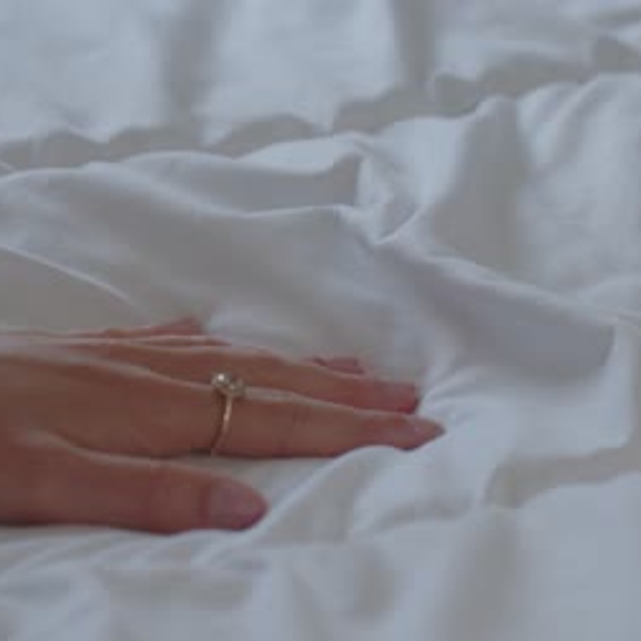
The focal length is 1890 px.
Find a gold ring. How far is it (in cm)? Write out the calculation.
Location: (227, 403)
Endpoints: (214, 454), (230, 375)
Size in the image = √((230 - 214)² + (454 - 375)²) = 81 px
Real size ≈ 2.0 cm
Depth = focal length · real size / size in the image = 1890 · 2.0 / 81 = 46.7 cm
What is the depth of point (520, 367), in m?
0.471
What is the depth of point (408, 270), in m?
0.493
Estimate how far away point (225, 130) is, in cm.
56.3
